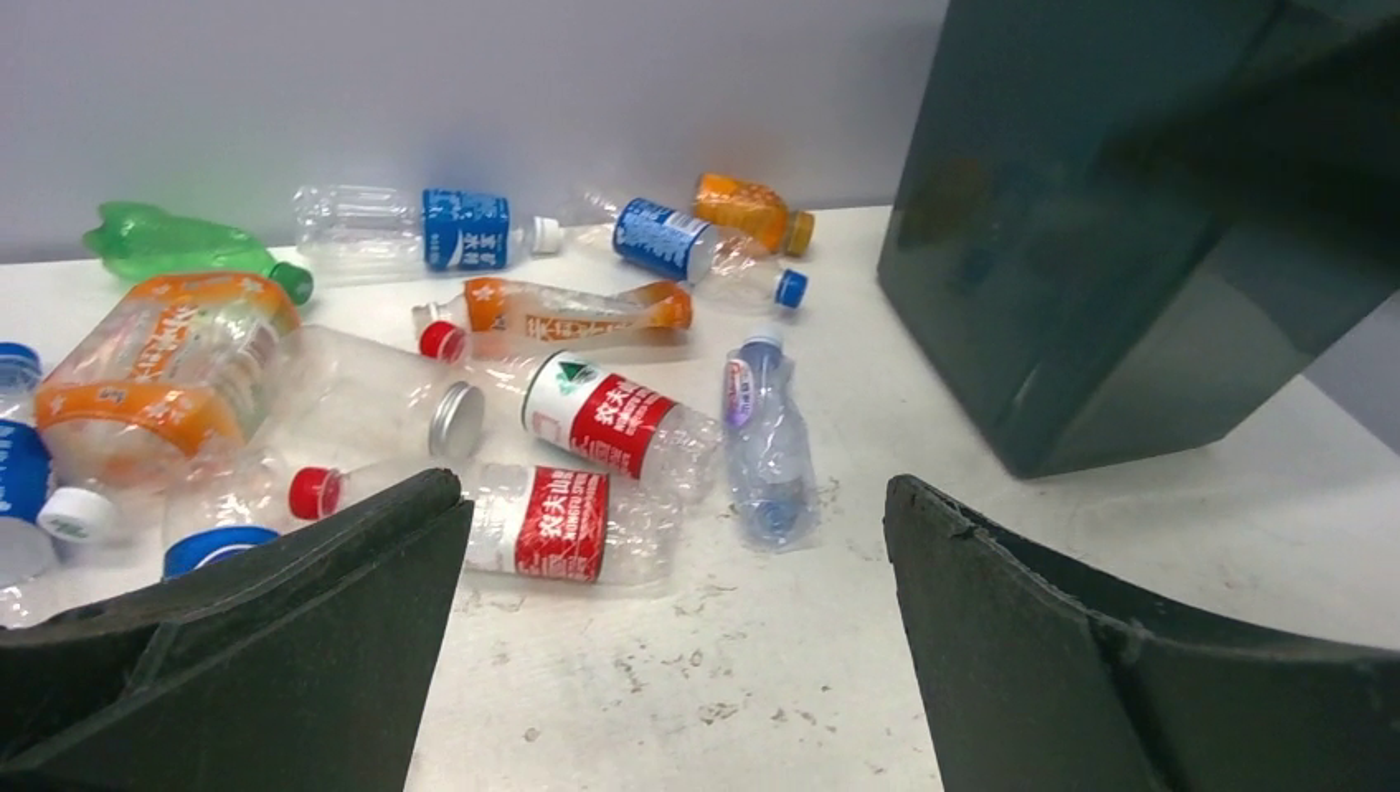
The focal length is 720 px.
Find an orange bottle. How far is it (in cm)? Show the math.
Location: (737, 202)
Opposite edges: (696, 185), (810, 239)
Size in the image = √((810 − 696)² + (239 − 185)²) = 126 px
Physical size ≈ 11.8 cm
Distance from the camera = focal length × physical size ÷ size in the image = 720 × 11.8 ÷ 126 = 67.4 cm
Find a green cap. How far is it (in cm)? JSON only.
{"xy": [289, 276], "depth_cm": 54.1}
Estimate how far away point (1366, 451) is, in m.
0.60
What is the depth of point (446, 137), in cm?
59.0
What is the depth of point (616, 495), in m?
0.45
